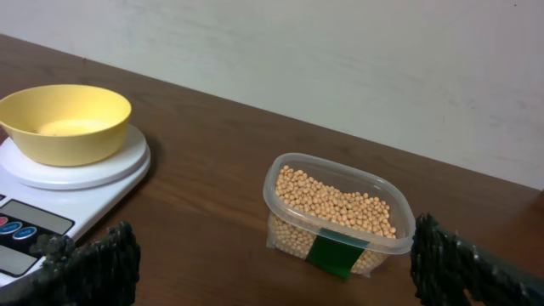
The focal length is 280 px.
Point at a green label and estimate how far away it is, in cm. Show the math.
Pixel: (333, 255)
Edges: (314, 240), (355, 260)
Size in pixels = sqrt((355 - 314)^2 + (260 - 240)^2) = 46 px
Real size: about 4.6 cm
Depth = focal length * real size / size in pixels = 280 * 4.6 / 46 = 28.0 cm
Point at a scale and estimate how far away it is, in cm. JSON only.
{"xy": [57, 199], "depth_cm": 26.6}
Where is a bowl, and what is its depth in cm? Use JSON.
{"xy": [63, 120], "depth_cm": 33.1}
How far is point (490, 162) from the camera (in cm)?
59.0
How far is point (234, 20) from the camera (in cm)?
53.3
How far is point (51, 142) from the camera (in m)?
0.25
